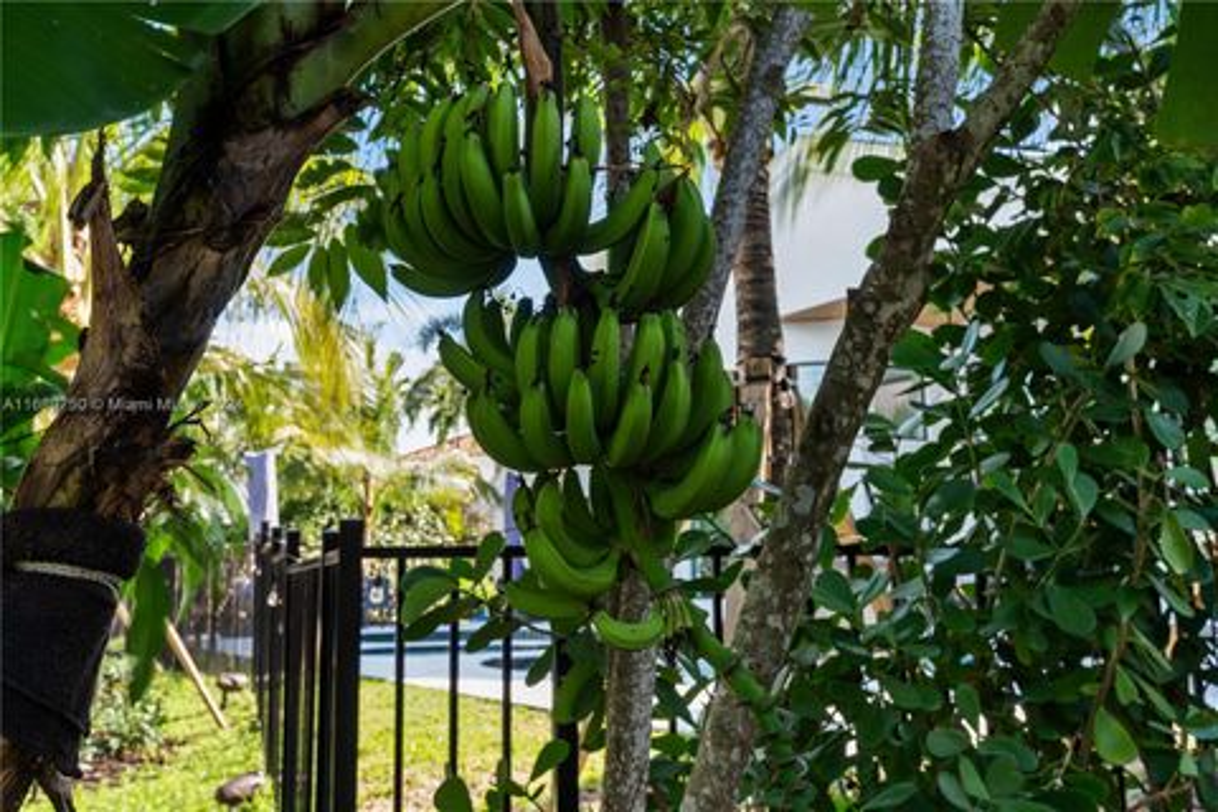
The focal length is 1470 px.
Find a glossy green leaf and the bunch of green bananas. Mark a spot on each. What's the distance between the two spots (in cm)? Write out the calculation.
Glossy green leaf: at (145, 622), depth ≈ 206.1 cm
Bunch of green bananas: at (577, 359), depth ≈ 157.5 cm
Gap across the image ≈ 71.2 cm
Depth gap = 206.1 − 157.5 = 48.6 cm
Distance = √(gap across the image² + depth gap²) = √(71.2² + 48.6²) = 86.2 cm
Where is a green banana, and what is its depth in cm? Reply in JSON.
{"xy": [455, 171], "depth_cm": 164.3}
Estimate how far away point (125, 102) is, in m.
1.45
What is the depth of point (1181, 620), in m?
2.31
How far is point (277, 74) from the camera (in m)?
1.51
